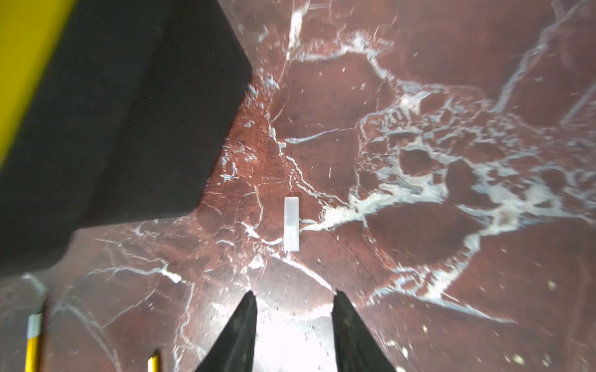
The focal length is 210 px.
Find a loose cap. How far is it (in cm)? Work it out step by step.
Position in the image: (291, 224)
Edge pixels: (291, 197), (291, 251)
Apparent span = 251 − 197 = 54 px
True span ≈ 4.2 cm
Depth = focal length × true span / apparent span = 210 × 4.2 / 54 = 16.3 cm
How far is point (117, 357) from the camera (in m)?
0.194
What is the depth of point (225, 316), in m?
0.179
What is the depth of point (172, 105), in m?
0.121
